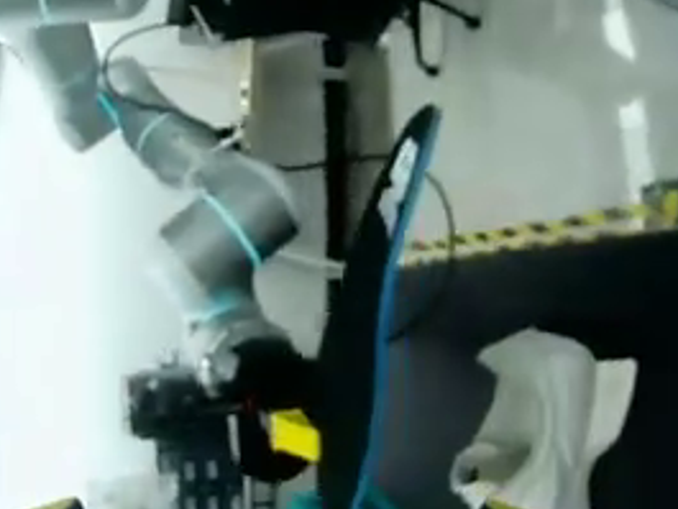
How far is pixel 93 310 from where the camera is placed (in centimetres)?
301.2

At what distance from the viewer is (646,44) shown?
117.8cm

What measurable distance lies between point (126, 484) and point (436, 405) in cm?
272.0

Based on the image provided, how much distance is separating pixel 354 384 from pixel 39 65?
53.0 cm

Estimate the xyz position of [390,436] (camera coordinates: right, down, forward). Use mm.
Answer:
(88, 297, 854)

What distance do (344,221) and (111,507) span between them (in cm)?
238.0

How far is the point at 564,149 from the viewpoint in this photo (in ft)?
5.07

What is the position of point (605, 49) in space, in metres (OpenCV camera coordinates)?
(0.766, -0.593, 1.337)

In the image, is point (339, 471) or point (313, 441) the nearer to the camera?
point (339, 471)

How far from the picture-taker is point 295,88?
11.610ft

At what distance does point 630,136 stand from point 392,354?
93.6cm

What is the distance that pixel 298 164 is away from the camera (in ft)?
11.45

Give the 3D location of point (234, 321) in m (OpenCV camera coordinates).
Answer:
(-0.105, 0.066, 0.532)

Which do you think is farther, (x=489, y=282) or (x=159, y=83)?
(x=159, y=83)

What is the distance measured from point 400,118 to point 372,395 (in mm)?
2603

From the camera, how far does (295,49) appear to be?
354.4 centimetres

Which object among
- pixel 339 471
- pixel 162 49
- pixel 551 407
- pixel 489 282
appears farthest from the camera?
pixel 162 49

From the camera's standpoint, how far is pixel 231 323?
526mm

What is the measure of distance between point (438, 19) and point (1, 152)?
8.873 ft

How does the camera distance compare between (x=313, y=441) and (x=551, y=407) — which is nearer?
(x=313, y=441)

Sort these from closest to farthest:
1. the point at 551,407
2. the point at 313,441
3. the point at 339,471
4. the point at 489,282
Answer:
the point at 339,471
the point at 313,441
the point at 551,407
the point at 489,282

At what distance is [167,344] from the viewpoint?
3108mm

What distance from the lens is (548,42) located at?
62.08 inches
